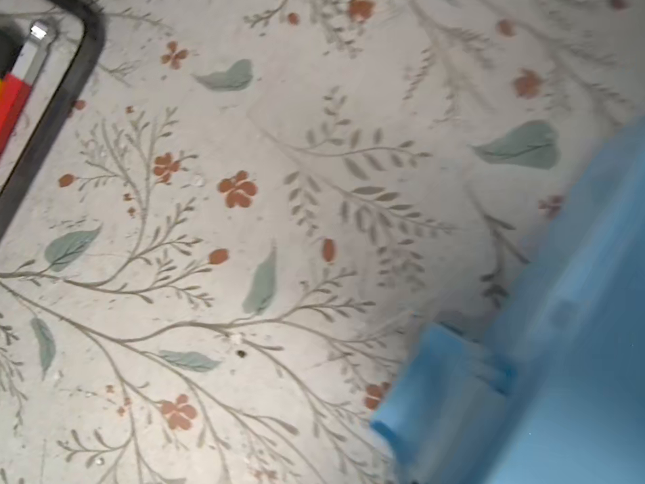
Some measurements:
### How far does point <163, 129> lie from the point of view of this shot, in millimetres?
208 millimetres

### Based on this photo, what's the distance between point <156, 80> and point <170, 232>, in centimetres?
6.8 centimetres

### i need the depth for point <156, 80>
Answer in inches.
8.3 inches

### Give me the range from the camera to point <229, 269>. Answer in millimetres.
200 millimetres

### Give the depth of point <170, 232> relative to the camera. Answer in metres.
0.203 metres

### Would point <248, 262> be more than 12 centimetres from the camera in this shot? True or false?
true

